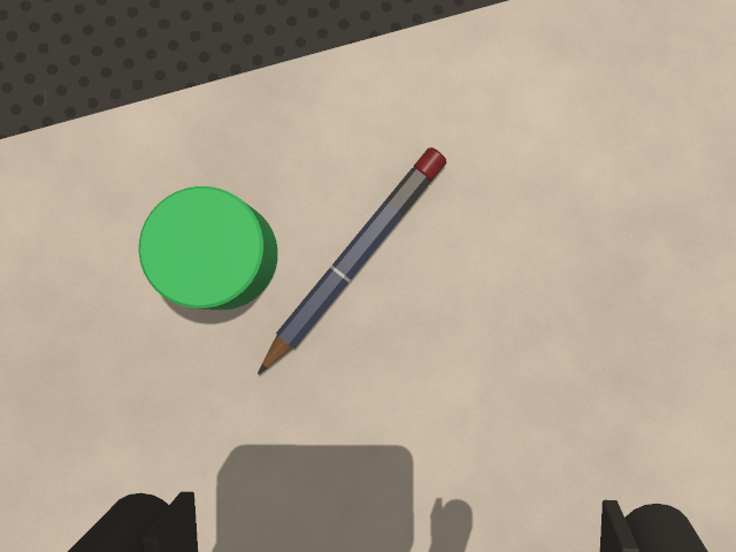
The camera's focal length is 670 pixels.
You point straight at the cylinder after moving 0.090 m left and 0.024 m up.
The axial distance from the jaws to the pencil is 0.186 m.
The approach depth from the fingertips to the cylinder is about 0.161 m.
The up/down offset of the pencil from the tool axis, in the gripper's own frame, is 0.018 m up.
Considering the spot at pixel (719, 449) and the spot at pixel (522, 460), the one nearest the gripper tips turns out to be the spot at pixel (522, 460).
To be level with the spot at pixel (536, 431), the gripper must still advance 0.181 m.
